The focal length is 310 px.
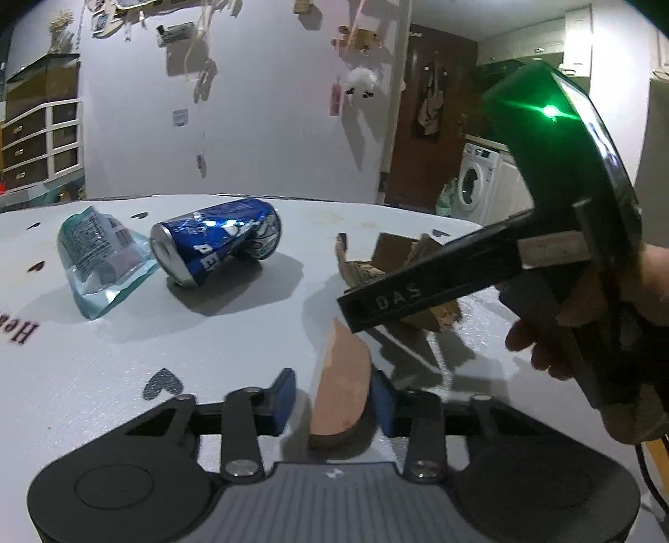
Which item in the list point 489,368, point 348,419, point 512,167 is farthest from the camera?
point 512,167

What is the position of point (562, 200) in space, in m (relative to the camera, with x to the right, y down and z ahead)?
(0.077, -0.035, 0.080)

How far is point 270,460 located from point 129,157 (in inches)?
46.17

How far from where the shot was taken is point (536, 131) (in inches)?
2.98

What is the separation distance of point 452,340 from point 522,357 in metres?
0.06

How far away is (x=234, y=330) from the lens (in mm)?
205

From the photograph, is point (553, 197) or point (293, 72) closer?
point (553, 197)

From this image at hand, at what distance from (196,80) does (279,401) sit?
1.05 metres

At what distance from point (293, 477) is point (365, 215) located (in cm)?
40.0

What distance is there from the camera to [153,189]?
0.92m

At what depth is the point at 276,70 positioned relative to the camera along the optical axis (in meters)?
0.72

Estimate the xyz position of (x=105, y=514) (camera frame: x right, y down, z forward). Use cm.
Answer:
(-4.3, 4.0, 3.6)

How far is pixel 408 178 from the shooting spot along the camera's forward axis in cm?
285.5

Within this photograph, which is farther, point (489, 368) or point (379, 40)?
point (379, 40)

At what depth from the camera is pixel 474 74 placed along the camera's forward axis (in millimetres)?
2196

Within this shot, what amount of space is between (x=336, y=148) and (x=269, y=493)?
3.187 feet

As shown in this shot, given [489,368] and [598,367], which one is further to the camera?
[489,368]

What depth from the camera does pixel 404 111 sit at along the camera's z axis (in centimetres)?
247.5

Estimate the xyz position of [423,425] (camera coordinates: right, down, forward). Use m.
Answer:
(0.025, 0.034, 0.081)

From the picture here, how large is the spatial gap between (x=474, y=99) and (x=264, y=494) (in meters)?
3.42

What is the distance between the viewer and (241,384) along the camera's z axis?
168mm

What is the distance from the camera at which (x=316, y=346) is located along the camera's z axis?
20.1 centimetres

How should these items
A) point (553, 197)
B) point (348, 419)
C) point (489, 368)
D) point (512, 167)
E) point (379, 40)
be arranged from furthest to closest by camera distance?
point (512, 167) → point (379, 40) → point (489, 368) → point (348, 419) → point (553, 197)
